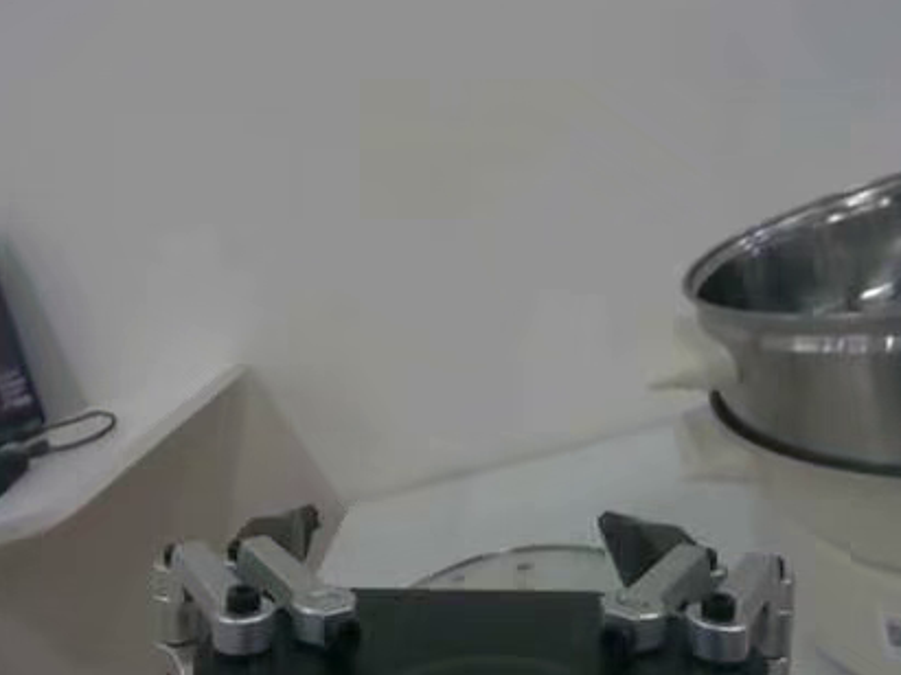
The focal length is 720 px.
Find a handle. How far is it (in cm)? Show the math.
Pixel: (700, 369)
Opposite edges: (670, 351), (737, 378)
Span in pixels = √((737 − 670)² + (378 − 351)²) = 72 px
Physical span ≈ 4.0 cm
Depth = focal length × physical span ÷ span in pixels = 720 × 4.0 ÷ 72 = 40.0 cm
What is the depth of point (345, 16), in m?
0.715
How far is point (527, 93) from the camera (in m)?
0.703
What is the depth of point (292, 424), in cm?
84.7
